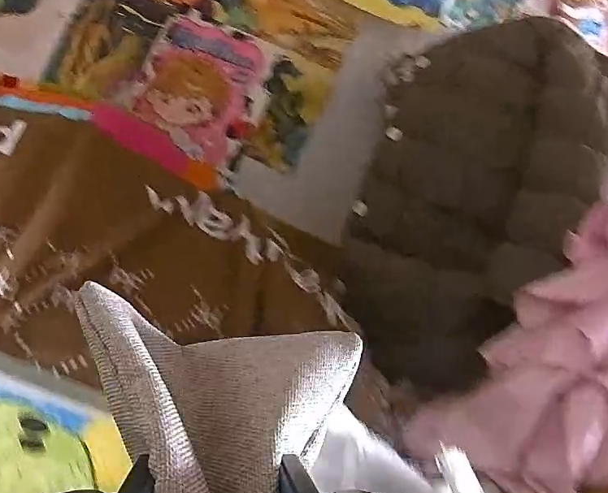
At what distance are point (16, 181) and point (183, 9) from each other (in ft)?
2.110

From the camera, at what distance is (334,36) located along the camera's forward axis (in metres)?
1.232

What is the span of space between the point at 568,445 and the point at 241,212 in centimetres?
52.1

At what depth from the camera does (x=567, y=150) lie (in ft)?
2.769

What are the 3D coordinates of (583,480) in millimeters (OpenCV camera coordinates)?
(315, 242, 581)

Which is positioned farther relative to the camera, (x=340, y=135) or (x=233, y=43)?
(x=340, y=135)

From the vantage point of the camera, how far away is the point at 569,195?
0.819m

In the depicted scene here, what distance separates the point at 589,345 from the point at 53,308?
22.55 inches

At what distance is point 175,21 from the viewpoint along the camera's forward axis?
3.663 ft

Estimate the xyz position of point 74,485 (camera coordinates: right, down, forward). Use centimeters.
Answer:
(-16.4, 17.1, 39.2)

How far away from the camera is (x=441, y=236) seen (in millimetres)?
936

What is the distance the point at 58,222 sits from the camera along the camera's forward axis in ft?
2.003

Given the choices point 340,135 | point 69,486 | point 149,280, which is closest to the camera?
point 69,486

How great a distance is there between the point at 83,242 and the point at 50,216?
4.6 cm

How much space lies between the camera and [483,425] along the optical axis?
0.643m

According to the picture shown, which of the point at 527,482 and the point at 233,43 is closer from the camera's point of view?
the point at 527,482

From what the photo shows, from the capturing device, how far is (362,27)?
4.087 ft

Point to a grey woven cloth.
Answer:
[212,413]
